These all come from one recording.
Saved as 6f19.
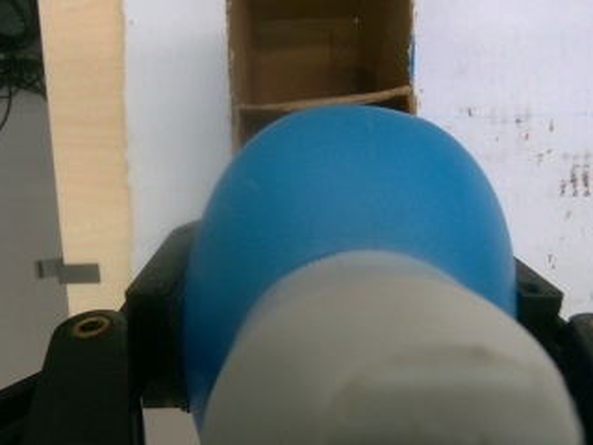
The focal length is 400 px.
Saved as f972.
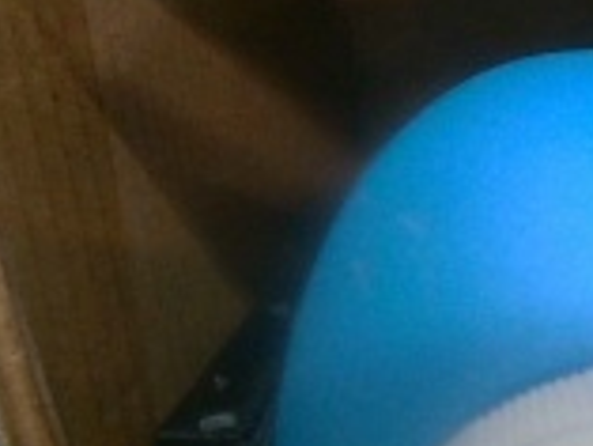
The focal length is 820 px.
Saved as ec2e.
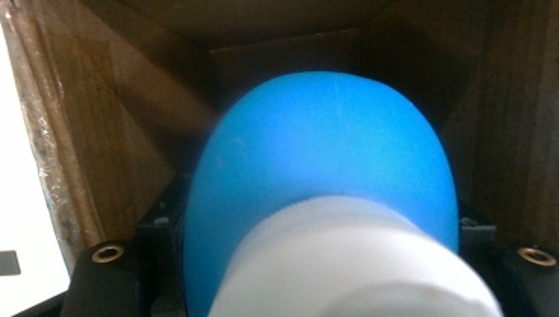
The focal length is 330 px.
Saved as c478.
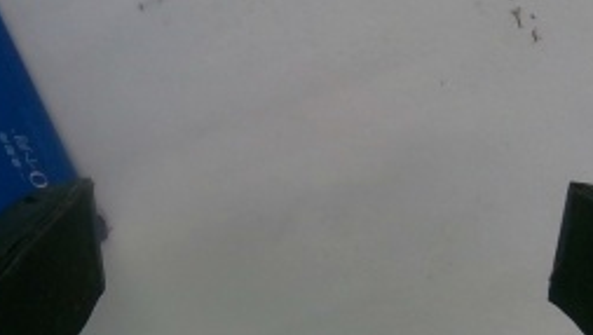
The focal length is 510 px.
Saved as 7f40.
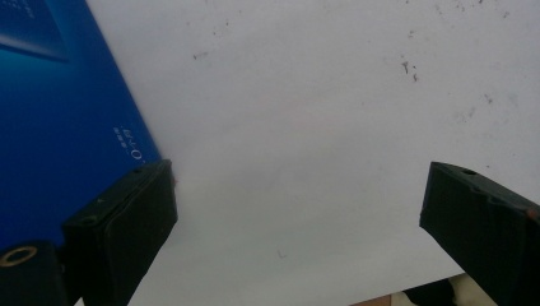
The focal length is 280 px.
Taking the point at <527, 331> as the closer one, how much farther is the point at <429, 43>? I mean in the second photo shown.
14.3 cm.
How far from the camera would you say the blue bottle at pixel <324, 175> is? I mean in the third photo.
6.9 cm.
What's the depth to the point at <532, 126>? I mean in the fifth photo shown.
18.8 cm.
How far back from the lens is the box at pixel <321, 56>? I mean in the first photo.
36.7 cm.
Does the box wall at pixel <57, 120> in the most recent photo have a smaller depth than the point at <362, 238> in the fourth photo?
Yes.
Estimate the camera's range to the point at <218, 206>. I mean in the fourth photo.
21.3 cm.
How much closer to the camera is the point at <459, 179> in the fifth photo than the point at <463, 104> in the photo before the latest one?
12.2 cm.
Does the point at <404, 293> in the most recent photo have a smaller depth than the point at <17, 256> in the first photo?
Yes.
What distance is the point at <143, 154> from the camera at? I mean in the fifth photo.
18.8 cm.
